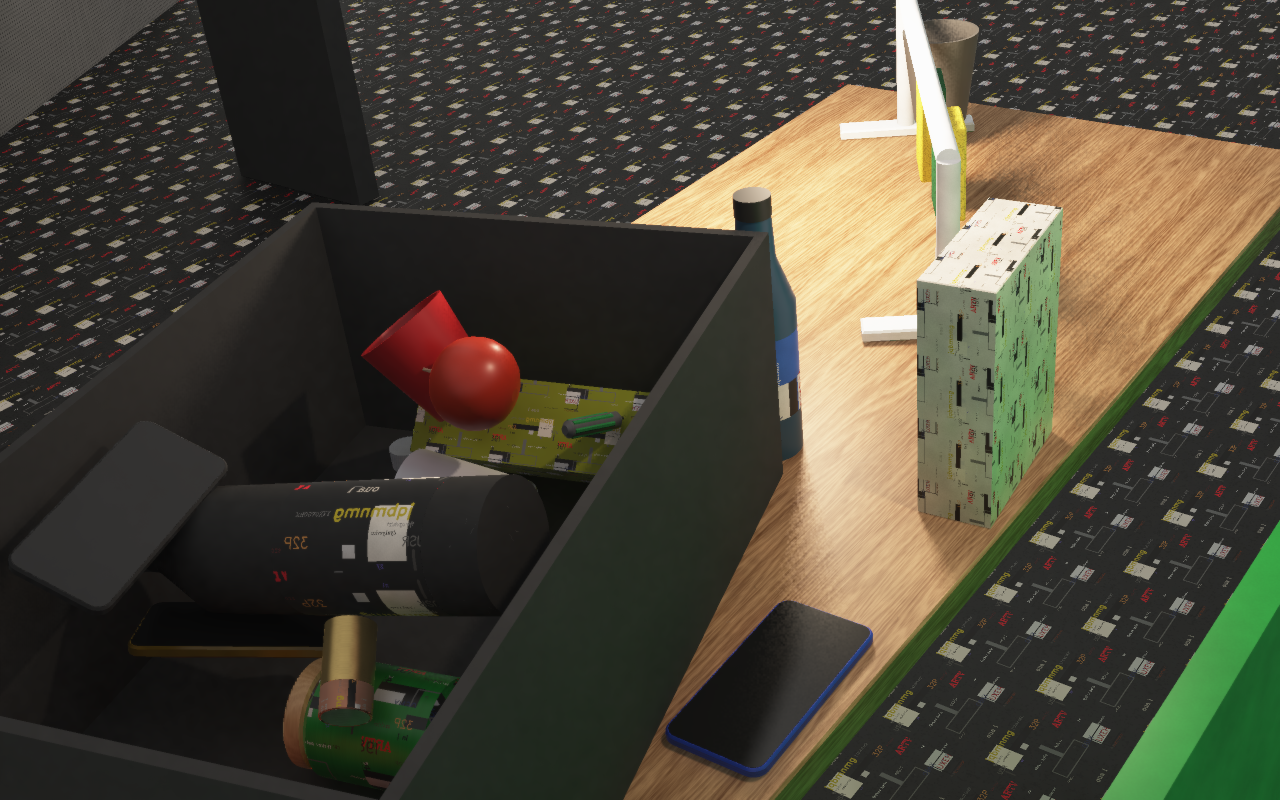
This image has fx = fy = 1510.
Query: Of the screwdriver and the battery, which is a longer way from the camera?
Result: the screwdriver
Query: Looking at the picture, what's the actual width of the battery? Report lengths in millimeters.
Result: around 32 mm
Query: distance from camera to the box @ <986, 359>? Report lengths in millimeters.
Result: around 1082 mm
